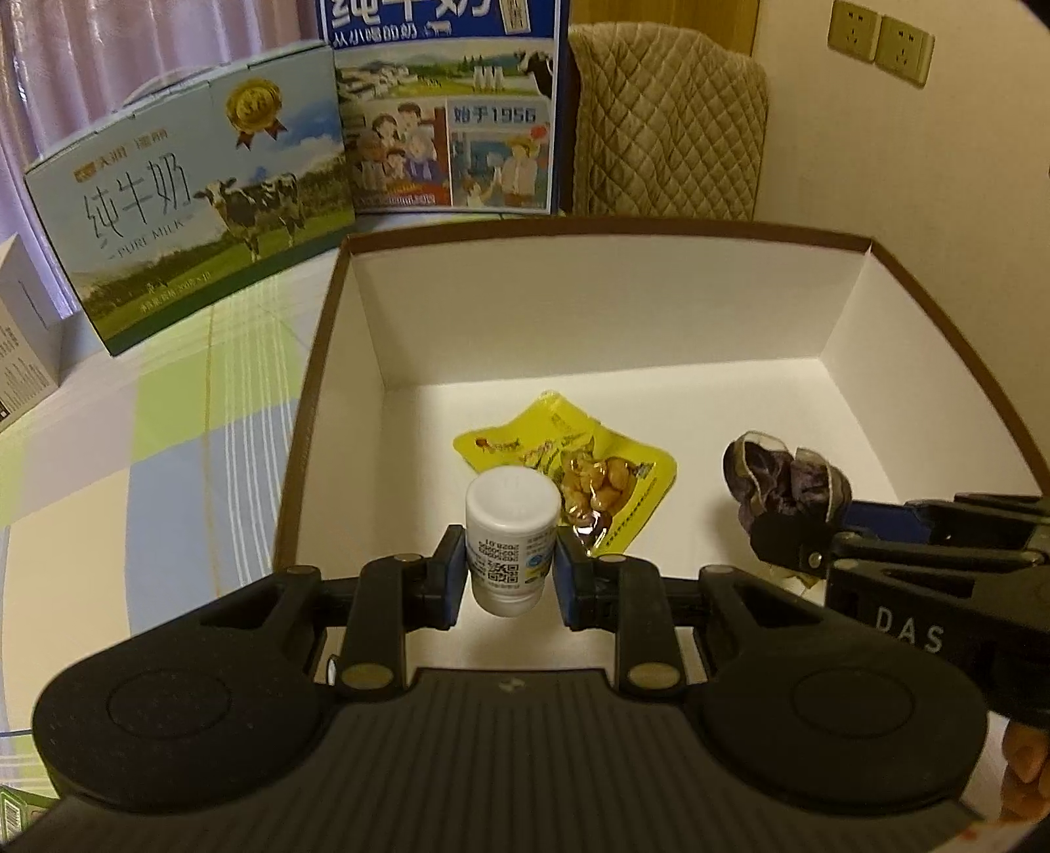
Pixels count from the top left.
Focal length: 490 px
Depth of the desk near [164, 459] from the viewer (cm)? 27.6
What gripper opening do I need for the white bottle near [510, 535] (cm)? 2.4
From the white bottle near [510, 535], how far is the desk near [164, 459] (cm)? 28.4
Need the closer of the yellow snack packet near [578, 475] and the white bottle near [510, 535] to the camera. white bottle
